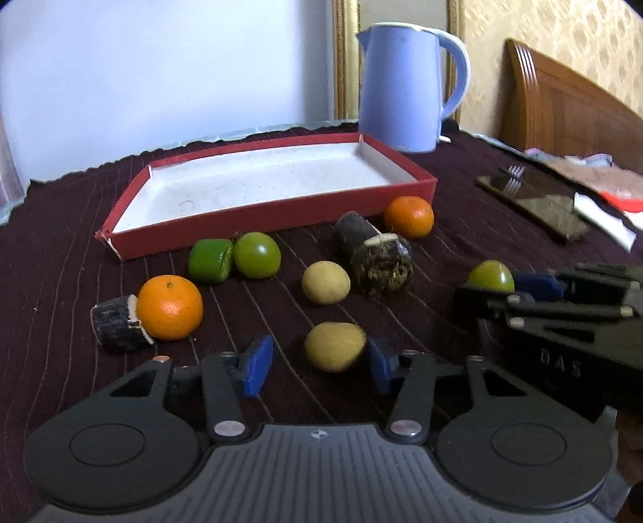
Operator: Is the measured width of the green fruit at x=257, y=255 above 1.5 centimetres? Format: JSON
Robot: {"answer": true}
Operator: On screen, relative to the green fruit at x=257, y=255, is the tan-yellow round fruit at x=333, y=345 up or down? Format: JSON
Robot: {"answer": "down"}
